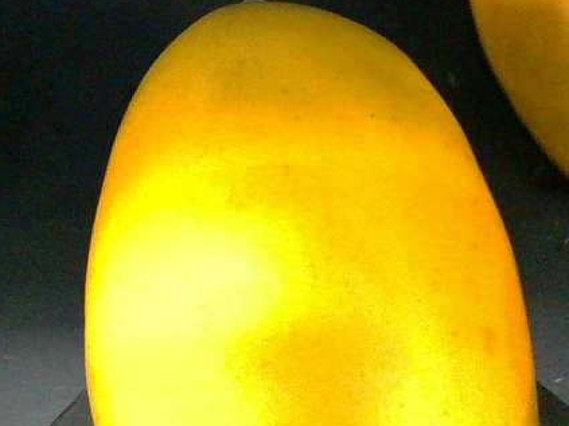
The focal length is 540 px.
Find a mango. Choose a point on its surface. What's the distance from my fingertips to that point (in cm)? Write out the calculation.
Where the fingertips would meet: at (310, 345), depth ≈ 10.0 cm
Mango: at (308, 274), depth ≈ 6.0 cm
Ahead = object depth − fingertip depth = 6.0 − 10.0 = -4.0 cm
Right of the fingertips ≈ -0.3 cm
Down from the fingertips ≈ -1.7 cm
Total distance = √(ahead² + right² + down²) = √((-4.0)² + (-0.3)² + (-1.7)²) = 4.4 cm
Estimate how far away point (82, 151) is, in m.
0.187
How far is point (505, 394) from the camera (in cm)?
6.3
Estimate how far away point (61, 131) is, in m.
0.189
